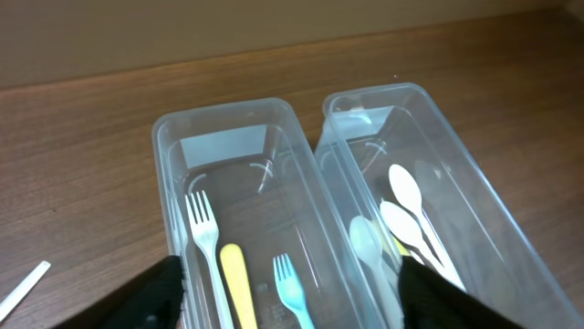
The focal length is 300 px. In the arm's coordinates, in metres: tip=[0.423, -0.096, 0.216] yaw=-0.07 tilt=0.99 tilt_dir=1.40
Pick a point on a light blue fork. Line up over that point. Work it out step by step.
Light blue fork: at (288, 286)
Spot straight below the gripper: (255, 314)
Offset right in the image ~ 0.033 m
Offset up in the image ~ 0.027 m
Image right, in the arm's axes = (cos(yaw), sin(yaw)) = (cos(-0.07), sin(-0.07)) = (0.998, -0.070)
Image up, in the arm's axes = (-sin(yaw), cos(yaw)) = (0.070, 0.998)
Move = offset right * image right + offset up * image up = 0.033 * (0.998, -0.070) + 0.027 * (0.070, 0.998) = (0.035, 0.025) m
New position = tip + move = (0.423, -0.096) + (0.035, 0.025) = (0.458, -0.071) m
Length of the move = sqrt(0.035**2 + 0.025**2) = 0.043 m
Lined up before moving (within 0.02 m)? 0.043 >= 0.02, so no
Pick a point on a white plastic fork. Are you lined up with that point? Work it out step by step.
White plastic fork: at (203, 224)
Spot straight below the gripper: (255, 314)
Offset right in the image ~ -0.060 m
Offset up in the image ~ 0.085 m
Image right, in the arm's axes = (cos(yaw), sin(yaw)) = (cos(-0.07), sin(-0.07)) = (0.998, -0.070)
Image up, in the arm's axes = (-sin(yaw), cos(yaw)) = (0.070, 0.998)
Move = offset right * image right + offset up * image up = -0.060 * (0.998, -0.070) + 0.085 * (0.070, 0.998) = (-0.054, 0.089) m
New position = tip + move = (0.423, -0.096) + (-0.054, 0.089) = (0.369, -0.007) m
Length of the move = sqrt((-0.054)**2 + 0.089**2) = 0.104 m
Lined up (within 0.02 m)? 0.104 >= 0.02, so no
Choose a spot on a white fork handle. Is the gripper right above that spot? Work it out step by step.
White fork handle: at (224, 313)
Spot straight below the gripper: (255, 314)
Offset right in the image ~ -0.030 m
Offset up in the image ~ 0.001 m
Image right, in the arm's axes = (cos(yaw), sin(yaw)) = (cos(-0.07), sin(-0.07)) = (0.998, -0.070)
Image up, in the arm's axes = (-sin(yaw), cos(yaw)) = (0.070, 0.998)
Move = offset right * image right + offset up * image up = -0.030 * (0.998, -0.070) + 0.001 * (0.070, 0.998) = (-0.030, 0.003) m
New position = tip + move = (0.423, -0.096) + (-0.030, 0.003) = (0.393, -0.093) m
Length of the move = sqrt((-0.030)**2 + 0.003**2) = 0.030 m
Lined up (within 0.02 m)? 0.030 >= 0.02, so no
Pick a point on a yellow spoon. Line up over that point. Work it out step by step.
Yellow spoon: at (232, 255)
Spot straight below the gripper: (255, 314)
Offset right in the image ~ -0.027 m
Offset up in the image ~ 0.054 m
Image right, in the arm's axes = (cos(yaw), sin(yaw)) = (cos(-0.07), sin(-0.07)) = (0.998, -0.070)
Image up, in the arm's axes = (-sin(yaw), cos(yaw)) = (0.070, 0.998)
Move = offset right * image right + offset up * image up = -0.027 * (0.998, -0.070) + 0.054 * (0.070, 0.998) = (-0.023, 0.056) m
New position = tip + move = (0.423, -0.096) + (-0.023, 0.056) = (0.400, -0.040) m
Length of the move = sqrt((-0.023)**2 + 0.056**2) = 0.061 m
Lined up before moving (within 0.02 m)? 0.061 >= 0.02, so no
